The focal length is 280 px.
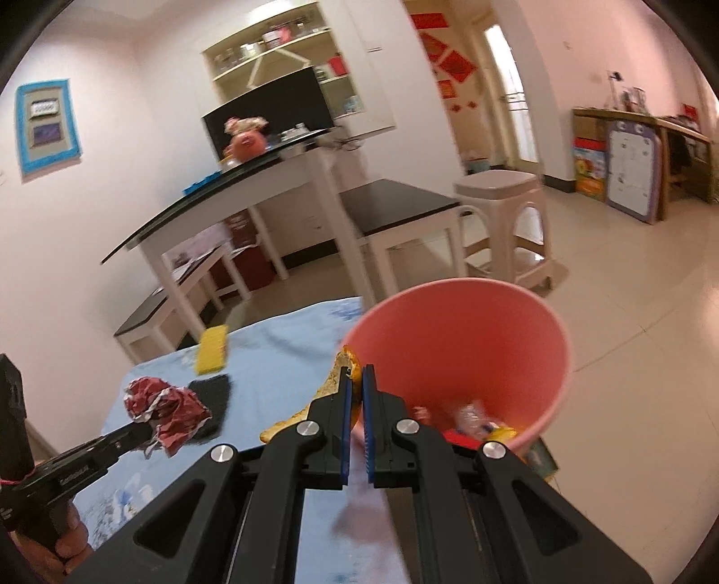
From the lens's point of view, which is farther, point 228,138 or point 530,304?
point 228,138

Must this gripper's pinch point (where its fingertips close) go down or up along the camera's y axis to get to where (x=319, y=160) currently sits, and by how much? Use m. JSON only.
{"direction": "up", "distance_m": 0.394}

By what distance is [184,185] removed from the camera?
161.7 centimetres

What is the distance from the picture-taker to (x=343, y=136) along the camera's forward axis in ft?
5.100

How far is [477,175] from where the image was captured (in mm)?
934

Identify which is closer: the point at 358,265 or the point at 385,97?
the point at 358,265

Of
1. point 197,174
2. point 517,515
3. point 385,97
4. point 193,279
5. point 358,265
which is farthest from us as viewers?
point 197,174

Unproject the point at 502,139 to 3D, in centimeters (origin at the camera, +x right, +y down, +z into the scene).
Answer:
(169.1, -192.8, 247.6)

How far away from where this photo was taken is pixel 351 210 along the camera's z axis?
106.4 centimetres

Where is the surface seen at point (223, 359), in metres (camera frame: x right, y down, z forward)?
(-0.209, 0.084, 0.390)

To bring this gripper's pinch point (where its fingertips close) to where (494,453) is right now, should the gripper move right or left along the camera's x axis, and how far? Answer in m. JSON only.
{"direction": "right", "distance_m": 0.037}

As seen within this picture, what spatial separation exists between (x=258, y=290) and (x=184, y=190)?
0.980 meters

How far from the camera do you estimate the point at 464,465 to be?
0.066 m

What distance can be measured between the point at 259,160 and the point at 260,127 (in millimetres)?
998

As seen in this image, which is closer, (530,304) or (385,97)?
(530,304)

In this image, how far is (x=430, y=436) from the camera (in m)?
0.072

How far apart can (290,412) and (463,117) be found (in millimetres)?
3365

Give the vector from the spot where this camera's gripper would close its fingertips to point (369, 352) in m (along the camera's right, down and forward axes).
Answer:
(0.012, 0.017, 0.177)

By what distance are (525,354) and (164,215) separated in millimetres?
754

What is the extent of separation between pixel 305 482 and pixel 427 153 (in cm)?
197.6

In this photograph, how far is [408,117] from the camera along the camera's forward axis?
151.1cm

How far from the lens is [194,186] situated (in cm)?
160.0

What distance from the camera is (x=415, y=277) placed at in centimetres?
140.1

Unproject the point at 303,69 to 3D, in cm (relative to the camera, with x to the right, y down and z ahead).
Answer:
(-30.5, -132.1, 111.4)

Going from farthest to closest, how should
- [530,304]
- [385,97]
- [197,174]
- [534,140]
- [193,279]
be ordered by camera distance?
[534,140] > [197,174] > [385,97] > [193,279] > [530,304]

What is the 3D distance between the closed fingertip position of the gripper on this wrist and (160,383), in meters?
0.173

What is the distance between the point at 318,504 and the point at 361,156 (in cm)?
187.0
